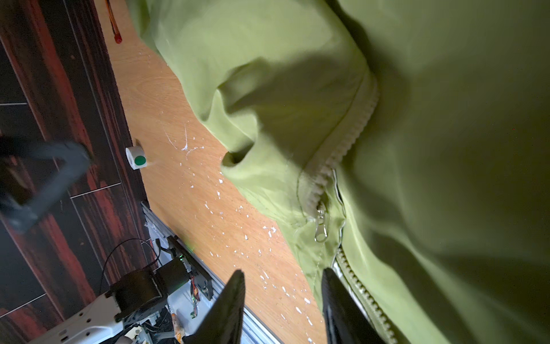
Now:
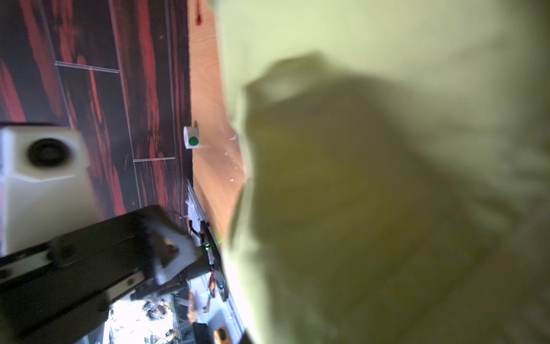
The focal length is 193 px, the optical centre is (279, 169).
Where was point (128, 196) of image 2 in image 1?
[73, 238]
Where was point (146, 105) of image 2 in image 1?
[71, 134]
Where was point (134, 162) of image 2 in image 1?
[72, 198]
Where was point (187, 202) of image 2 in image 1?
[147, 225]
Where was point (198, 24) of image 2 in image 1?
[117, 42]
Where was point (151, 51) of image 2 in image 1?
[64, 74]
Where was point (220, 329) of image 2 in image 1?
hidden
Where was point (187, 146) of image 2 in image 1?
[134, 167]
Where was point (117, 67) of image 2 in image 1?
[23, 99]
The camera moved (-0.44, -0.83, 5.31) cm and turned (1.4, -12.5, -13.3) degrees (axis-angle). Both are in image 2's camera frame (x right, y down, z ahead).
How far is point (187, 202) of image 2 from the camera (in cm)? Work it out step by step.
Same point in image 1: (147, 225)
Lens distortion: small
With the camera's turn undone = (147, 225) rotated by (-1.4, 12.5, 13.3) degrees = (192, 199)
Parallax in x = 192 - 187 = 5 px, too small to triangulate
Depth ≈ 71.0 cm
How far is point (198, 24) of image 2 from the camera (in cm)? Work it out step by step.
Same point in image 1: (117, 42)
Lens distortion: small, but non-square pixels can throw off triangulation
Depth ≈ 40.0 cm
